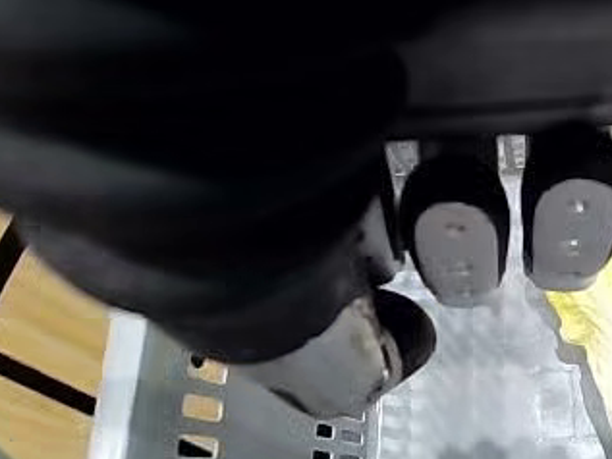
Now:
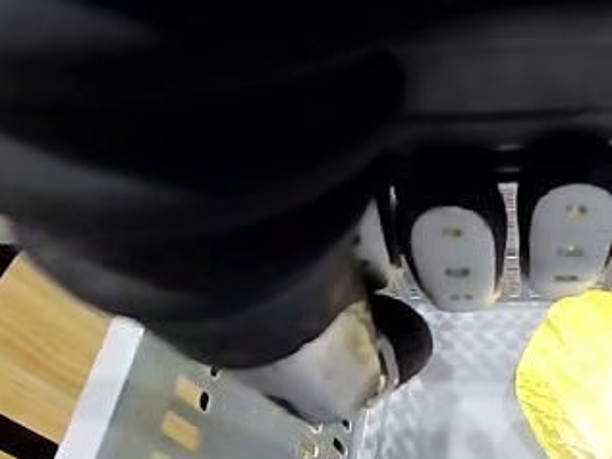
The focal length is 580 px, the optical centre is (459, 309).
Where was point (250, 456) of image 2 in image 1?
hidden
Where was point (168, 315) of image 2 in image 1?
on the gripper
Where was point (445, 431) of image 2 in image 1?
hidden
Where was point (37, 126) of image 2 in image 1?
on the gripper
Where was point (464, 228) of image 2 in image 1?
on the gripper
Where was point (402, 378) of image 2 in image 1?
on the gripper
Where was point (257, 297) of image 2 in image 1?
on the gripper
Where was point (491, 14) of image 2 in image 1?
on the gripper
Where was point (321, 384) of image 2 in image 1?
on the gripper
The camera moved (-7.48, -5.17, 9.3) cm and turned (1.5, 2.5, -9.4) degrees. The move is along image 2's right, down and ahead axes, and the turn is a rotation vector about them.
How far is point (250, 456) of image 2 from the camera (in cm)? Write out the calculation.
Match in image 1: hidden, so can't triangulate
Estimated depth: about 24.2 cm
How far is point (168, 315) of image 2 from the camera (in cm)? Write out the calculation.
Match in image 1: it moves with the camera, so can't triangulate
Estimated depth: about 6.5 cm
